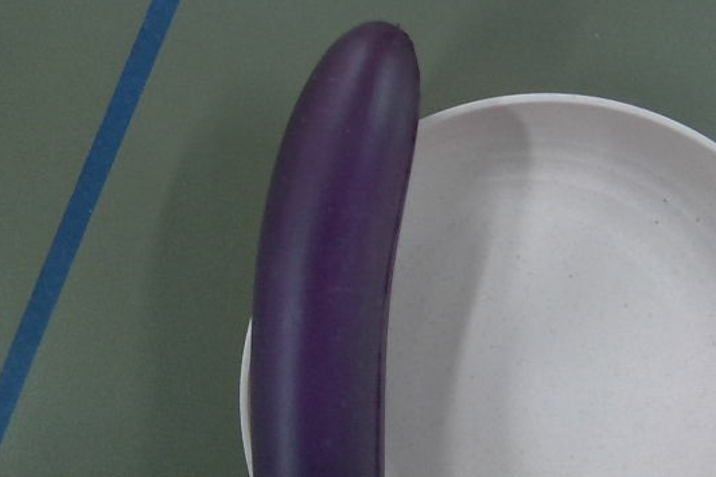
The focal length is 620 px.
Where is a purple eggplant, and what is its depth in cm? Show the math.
Location: (331, 275)
Opposite edges: (257, 257), (391, 270)
Span in pixels = sqrt((391 - 257)^2 + (270 - 257)^2) = 135 px
True span ≈ 3.8 cm
Depth = focal length * true span / span in pixels = 620 * 3.8 / 135 = 17.5 cm
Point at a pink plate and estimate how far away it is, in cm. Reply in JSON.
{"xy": [587, 318], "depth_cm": 22.4}
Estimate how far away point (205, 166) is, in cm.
23.9
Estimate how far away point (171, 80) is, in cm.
24.0
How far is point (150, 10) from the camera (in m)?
0.241
